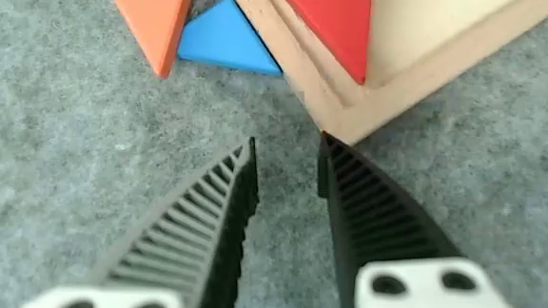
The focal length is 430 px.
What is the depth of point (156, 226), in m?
0.093
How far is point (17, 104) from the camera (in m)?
0.157
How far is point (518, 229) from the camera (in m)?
0.140
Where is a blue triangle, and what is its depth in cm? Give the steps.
Pixel: (223, 40)
Edge pixels: (228, 67), (239, 7)
Apparent span = sqrt((239 - 228)^2 + (67 - 7)^2) = 61 px
Physical span: about 2.2 cm
Depth = focal length * physical span / apparent span = 430 * 2.2 / 61 = 15.5 cm
